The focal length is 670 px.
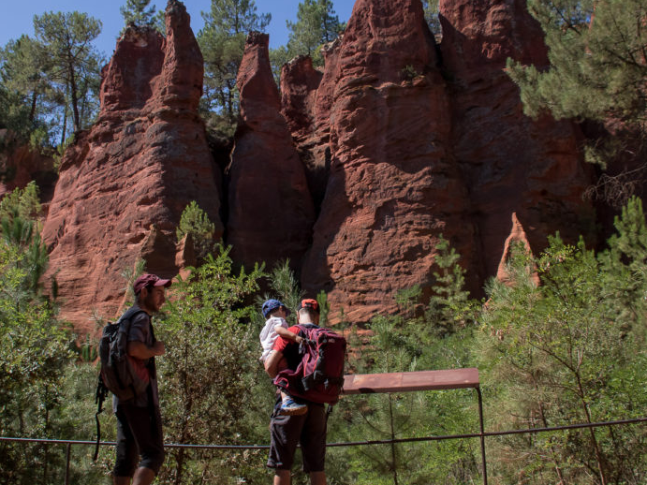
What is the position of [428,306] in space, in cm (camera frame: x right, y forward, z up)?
(330, 2128, -201)

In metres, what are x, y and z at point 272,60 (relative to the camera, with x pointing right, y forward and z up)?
(-3.49, 45.01, 12.34)

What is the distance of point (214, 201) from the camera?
2511cm

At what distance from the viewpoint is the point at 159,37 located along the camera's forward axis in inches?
1147

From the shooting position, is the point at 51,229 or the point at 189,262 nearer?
the point at 189,262

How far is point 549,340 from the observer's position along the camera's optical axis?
9561 mm

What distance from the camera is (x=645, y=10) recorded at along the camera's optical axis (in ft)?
51.7

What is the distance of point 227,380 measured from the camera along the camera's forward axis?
11.5 meters

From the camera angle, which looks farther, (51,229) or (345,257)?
(51,229)

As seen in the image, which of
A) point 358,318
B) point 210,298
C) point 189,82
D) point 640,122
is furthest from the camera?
point 189,82

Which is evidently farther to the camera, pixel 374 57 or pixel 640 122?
pixel 374 57

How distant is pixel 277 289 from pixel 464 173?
26.3ft

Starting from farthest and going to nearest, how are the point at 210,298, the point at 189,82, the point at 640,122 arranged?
the point at 189,82
the point at 640,122
the point at 210,298

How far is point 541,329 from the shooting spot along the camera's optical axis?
9688 millimetres

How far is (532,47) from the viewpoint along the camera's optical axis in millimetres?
25018

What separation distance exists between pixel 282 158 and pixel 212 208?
416 cm

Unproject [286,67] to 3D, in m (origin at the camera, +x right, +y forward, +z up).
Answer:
(-1.84, 33.47, 8.79)

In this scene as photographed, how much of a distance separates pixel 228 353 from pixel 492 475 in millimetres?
4865

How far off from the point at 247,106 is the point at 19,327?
18.3 m

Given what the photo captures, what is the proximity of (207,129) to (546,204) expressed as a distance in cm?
1605

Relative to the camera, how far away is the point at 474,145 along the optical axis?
79.6ft

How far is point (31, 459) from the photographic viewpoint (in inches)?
403

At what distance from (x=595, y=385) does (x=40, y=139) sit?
35.7 meters
